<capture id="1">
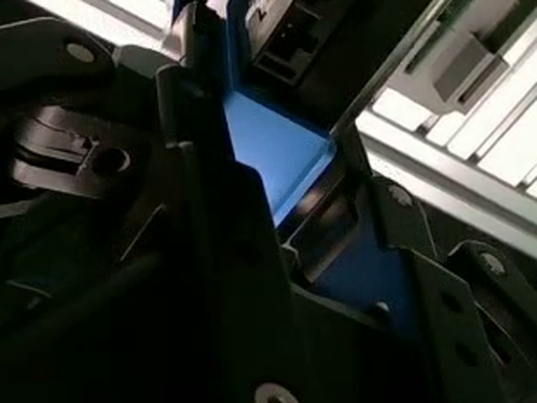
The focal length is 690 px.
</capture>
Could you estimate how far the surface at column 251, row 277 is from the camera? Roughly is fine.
about 83 millimetres

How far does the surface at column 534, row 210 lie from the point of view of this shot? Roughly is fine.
about 461 millimetres

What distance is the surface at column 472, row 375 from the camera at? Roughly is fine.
about 91 millimetres

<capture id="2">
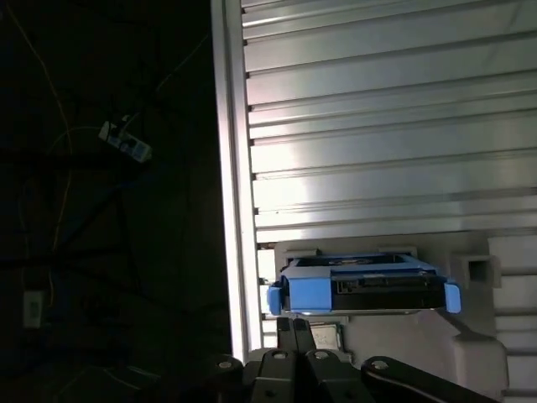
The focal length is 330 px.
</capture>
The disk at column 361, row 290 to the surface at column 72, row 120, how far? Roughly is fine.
about 1488 millimetres

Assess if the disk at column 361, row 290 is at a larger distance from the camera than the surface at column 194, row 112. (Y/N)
N

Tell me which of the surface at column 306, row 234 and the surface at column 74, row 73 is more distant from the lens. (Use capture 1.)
the surface at column 306, row 234

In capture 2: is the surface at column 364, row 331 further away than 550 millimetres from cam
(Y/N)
N

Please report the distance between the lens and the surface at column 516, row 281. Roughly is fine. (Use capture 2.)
about 329 millimetres

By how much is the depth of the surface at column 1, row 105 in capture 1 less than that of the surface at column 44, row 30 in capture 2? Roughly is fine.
1297 millimetres

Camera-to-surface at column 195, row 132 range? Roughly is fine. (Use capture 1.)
about 104 millimetres

